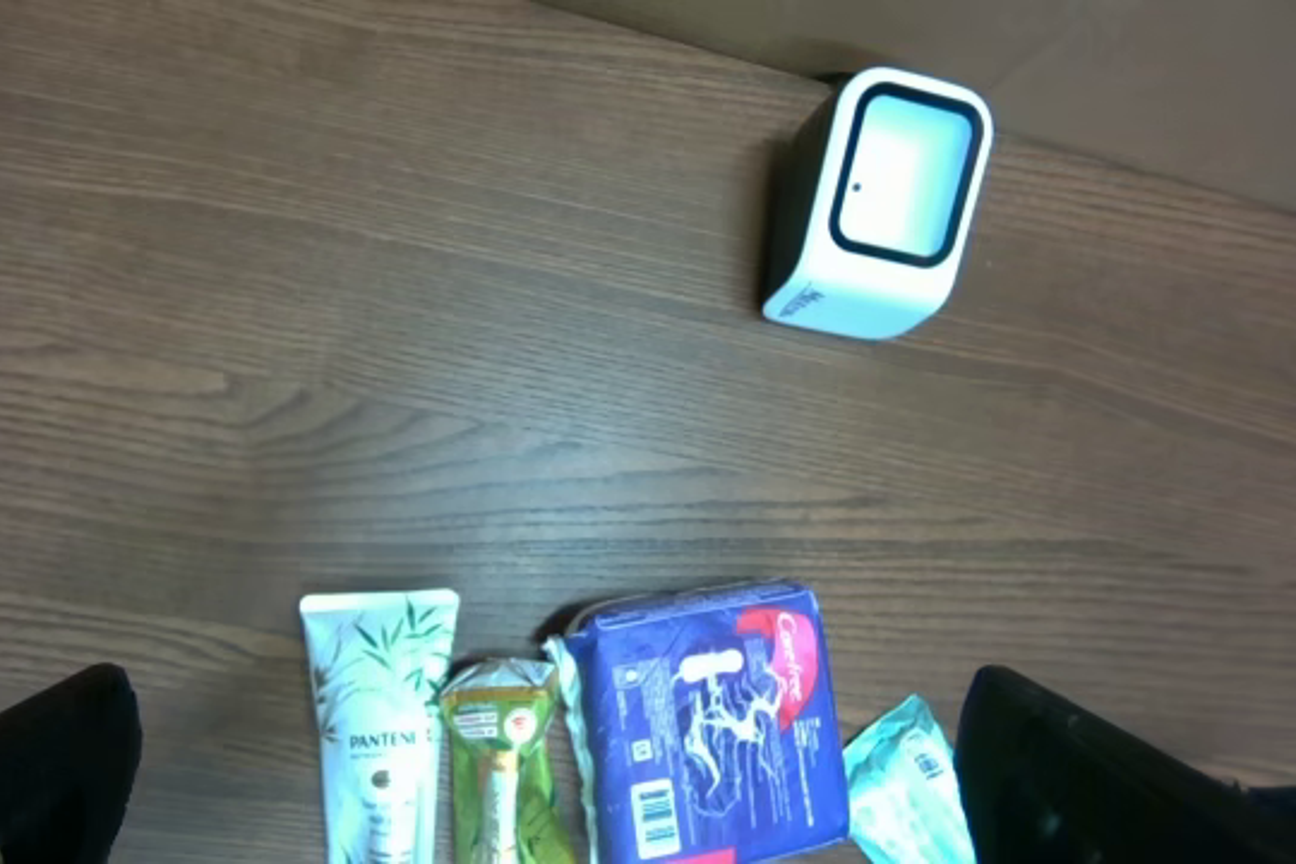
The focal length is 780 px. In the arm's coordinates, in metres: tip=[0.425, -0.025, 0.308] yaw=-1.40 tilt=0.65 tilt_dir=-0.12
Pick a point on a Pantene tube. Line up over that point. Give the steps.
Pantene tube: at (378, 634)
Spot straight below the gripper: (404, 596)
Offset right in the image ≈ -0.013 m
Offset up in the image ≈ -0.017 m
Image right, in the arm's axes = (cos(yaw), sin(yaw)) = (cos(-1.40), sin(-1.40)) = (0.170, -0.985)
Image up, in the arm's axes = (-sin(yaw), cos(yaw)) = (0.985, 0.170)
Move = offset right × image right + offset up × image up = -0.013 × (0.170, -0.985) + (-0.017) × (0.985, 0.170) = (-0.019, 0.010) m
Goal = tip + move = (0.425, -0.025) + (-0.019, 0.010) = (0.406, -0.015) m
Distance to move = √((-0.019)² + 0.010²) = 0.021 m
Already lined up (within 0.02 m)? 0.021 ≥ 0.02, so no
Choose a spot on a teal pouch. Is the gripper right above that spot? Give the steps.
Teal pouch: at (906, 802)
Spot straight below the gripper: (404, 596)
Offset right in the image ≈ 0.268 m
Offset up in the image ≈ -0.109 m
Image right, in the arm's axes = (cos(yaw), sin(yaw)) = (cos(-1.40), sin(-1.40)) = (0.170, -0.985)
Image up, in the arm's axes = (-sin(yaw), cos(yaw)) = (0.985, 0.170)
Move = offset right × image right + offset up × image up = 0.268 × (0.170, -0.985) + (-0.109) × (0.985, 0.170) = (-0.062, -0.283) m
Goal = tip + move = (0.425, -0.025) + (-0.062, -0.283) = (0.363, -0.308) m
Distance to move = √((-0.062)² + (-0.283)²) = 0.290 m
Lined up (within 0.02 m)? 0.290 ≥ 0.02, so no
